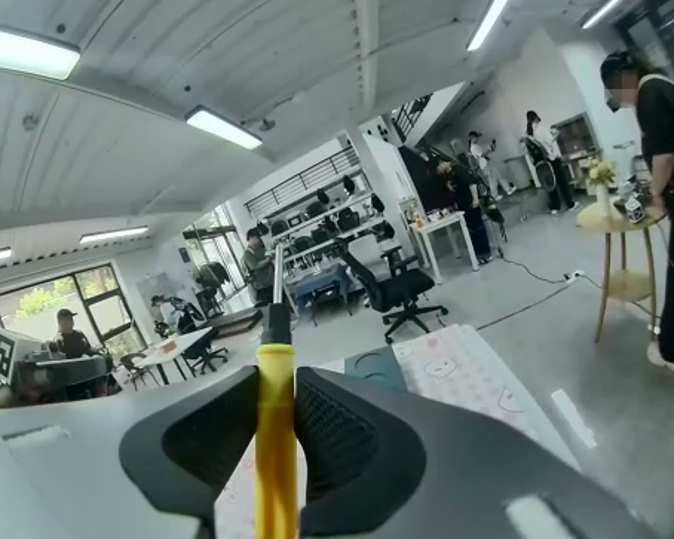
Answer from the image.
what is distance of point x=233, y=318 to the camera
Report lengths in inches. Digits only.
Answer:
171.3
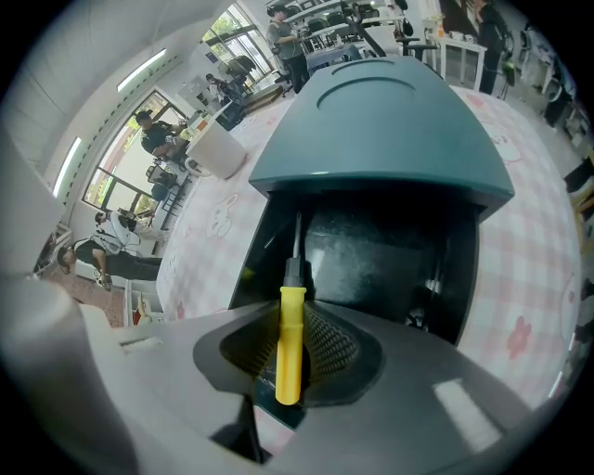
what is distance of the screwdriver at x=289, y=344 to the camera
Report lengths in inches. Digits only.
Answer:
3.5
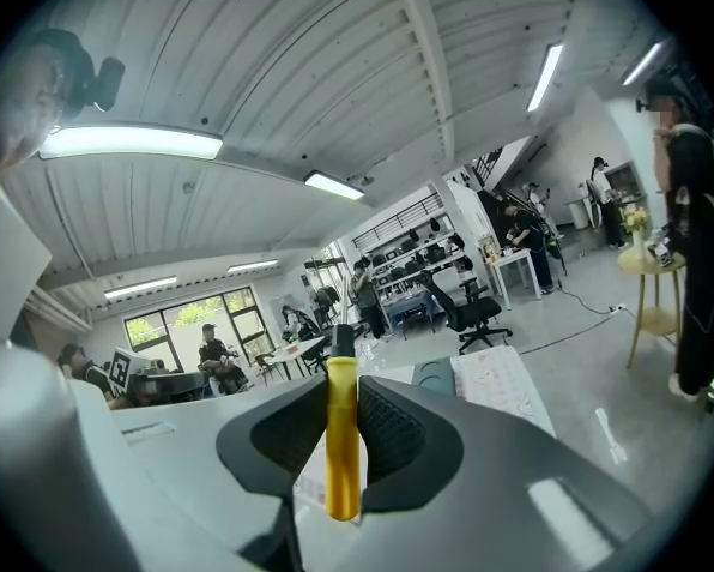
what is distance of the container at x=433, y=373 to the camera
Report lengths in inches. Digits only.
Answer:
23.9
